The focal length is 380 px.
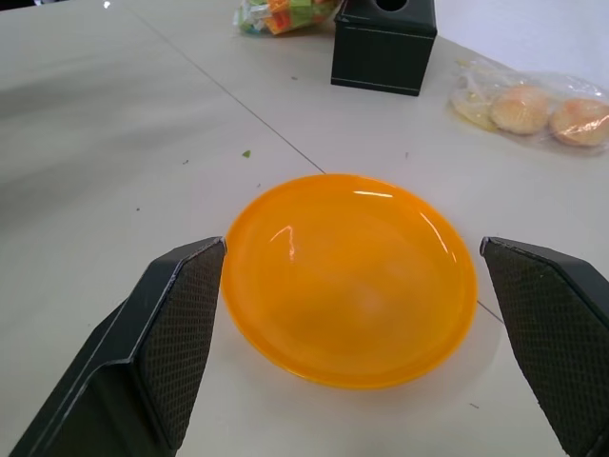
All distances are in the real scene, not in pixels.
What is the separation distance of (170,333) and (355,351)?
20.4 cm

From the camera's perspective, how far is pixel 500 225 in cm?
35.5

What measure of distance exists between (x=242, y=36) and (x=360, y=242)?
42.8cm

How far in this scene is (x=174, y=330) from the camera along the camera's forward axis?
6.9 cm

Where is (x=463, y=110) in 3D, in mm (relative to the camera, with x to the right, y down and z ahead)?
(203, -146, 462)

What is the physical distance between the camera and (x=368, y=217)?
34.5 centimetres

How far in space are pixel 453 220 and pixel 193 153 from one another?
27.2cm

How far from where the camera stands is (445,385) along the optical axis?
0.24 m

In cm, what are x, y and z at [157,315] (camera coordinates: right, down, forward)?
(-2.4, 1.5, 6.4)

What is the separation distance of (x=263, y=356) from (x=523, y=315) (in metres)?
0.20

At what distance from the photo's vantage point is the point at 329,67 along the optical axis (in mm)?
540

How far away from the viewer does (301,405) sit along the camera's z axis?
9.06 inches

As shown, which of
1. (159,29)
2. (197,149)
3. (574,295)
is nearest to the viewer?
(574,295)

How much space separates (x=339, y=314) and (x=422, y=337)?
0.195 ft

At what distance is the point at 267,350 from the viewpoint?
0.24 m

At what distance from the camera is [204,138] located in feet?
1.37

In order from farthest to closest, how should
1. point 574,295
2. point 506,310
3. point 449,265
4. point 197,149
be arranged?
point 197,149
point 449,265
point 506,310
point 574,295

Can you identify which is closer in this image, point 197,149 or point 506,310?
point 506,310

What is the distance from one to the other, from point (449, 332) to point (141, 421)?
0.792 ft

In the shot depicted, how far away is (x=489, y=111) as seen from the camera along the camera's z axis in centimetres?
44.9

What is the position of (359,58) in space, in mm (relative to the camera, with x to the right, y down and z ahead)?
(76, -217, 477)

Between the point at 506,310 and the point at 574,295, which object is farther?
the point at 506,310
